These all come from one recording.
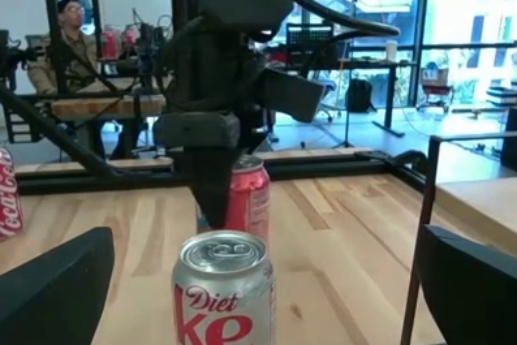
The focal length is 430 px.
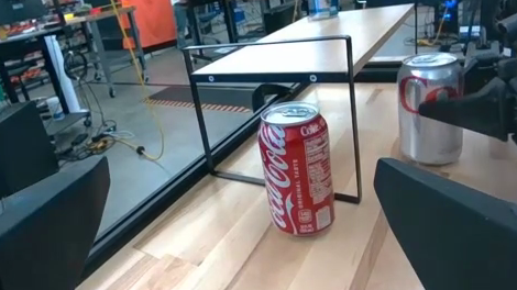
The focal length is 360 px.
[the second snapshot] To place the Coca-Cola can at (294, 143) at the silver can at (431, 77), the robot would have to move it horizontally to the right in the image.
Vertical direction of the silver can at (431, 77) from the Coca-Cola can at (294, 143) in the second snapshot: up
